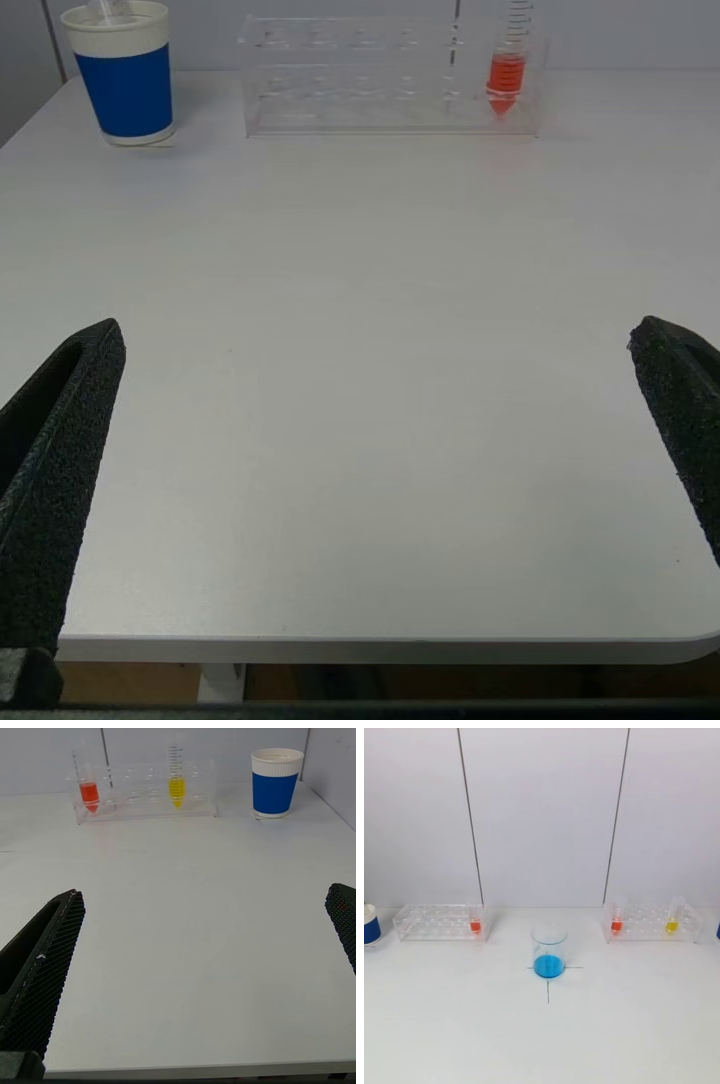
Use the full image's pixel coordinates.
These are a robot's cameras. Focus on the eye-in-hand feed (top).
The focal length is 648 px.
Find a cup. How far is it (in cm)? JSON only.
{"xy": [126, 75], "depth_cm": 48.1}
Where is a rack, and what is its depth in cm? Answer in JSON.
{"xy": [388, 75], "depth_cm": 51.4}
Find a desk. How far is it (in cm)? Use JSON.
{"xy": [338, 329], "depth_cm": 33.4}
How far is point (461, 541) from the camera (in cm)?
23.7
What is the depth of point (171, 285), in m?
0.366
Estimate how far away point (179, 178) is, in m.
0.474
